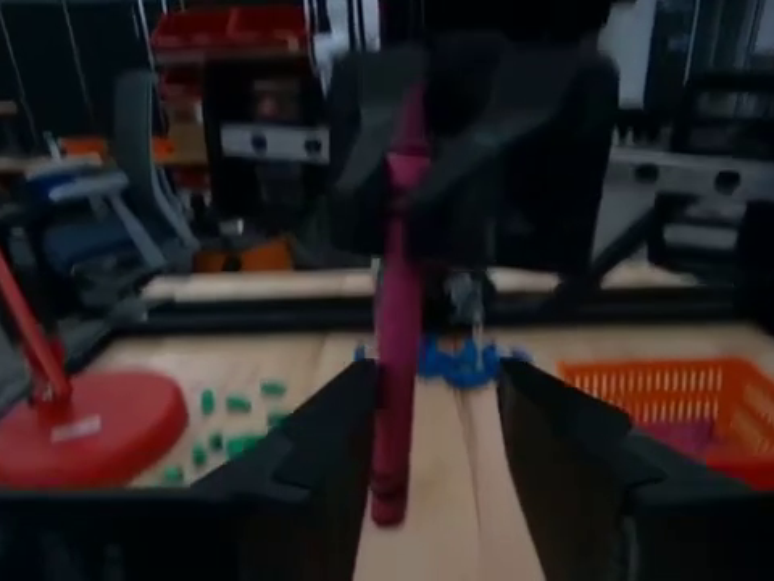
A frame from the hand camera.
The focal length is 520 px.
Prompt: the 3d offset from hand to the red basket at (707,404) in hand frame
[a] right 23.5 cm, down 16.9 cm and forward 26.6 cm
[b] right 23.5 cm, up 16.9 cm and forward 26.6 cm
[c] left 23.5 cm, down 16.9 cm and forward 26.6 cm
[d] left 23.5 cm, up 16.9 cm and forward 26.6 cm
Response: [a] right 23.5 cm, down 16.9 cm and forward 26.6 cm

